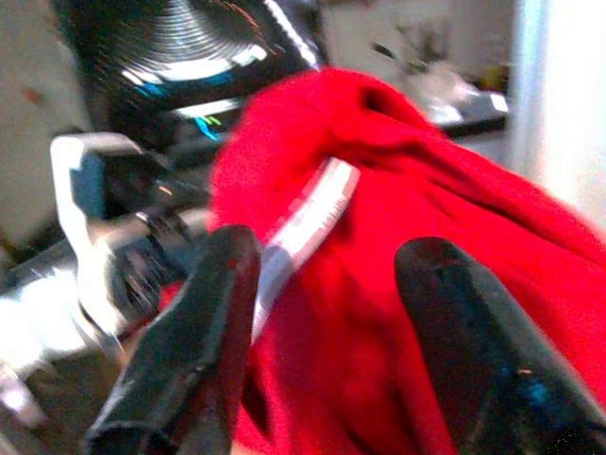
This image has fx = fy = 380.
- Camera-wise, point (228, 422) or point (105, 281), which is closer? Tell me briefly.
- Comparing how far point (228, 422) and point (105, 281) are from the camera, the nearer is point (228, 422).
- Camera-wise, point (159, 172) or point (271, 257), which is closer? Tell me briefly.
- Comparing how far point (159, 172) and point (271, 257) are from the camera, the nearer is point (271, 257).
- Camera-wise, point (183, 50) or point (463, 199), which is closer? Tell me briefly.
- Comparing how far point (183, 50) and point (463, 199) are from the camera, the nearer is point (463, 199).
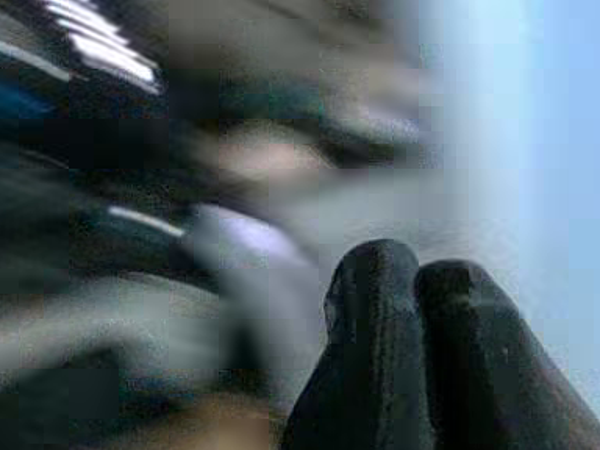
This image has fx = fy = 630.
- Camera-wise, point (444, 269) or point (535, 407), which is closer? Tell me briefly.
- Comparing how far point (444, 269) and point (535, 407) are from the camera, the nearer is point (535, 407).
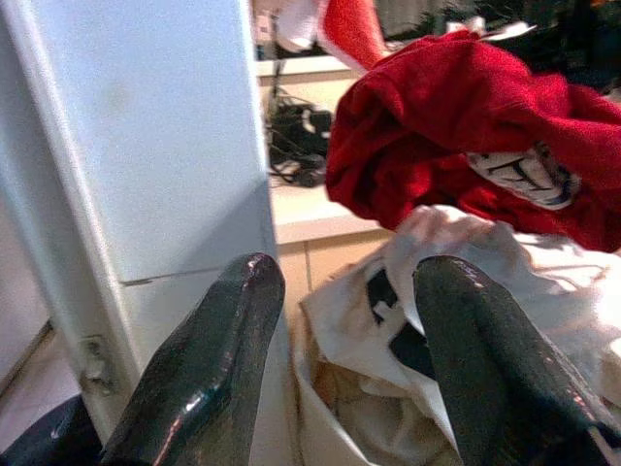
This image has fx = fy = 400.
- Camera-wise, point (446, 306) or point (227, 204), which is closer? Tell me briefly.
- Comparing how far point (446, 306) and point (227, 204) are from the camera, the nearer is point (446, 306).
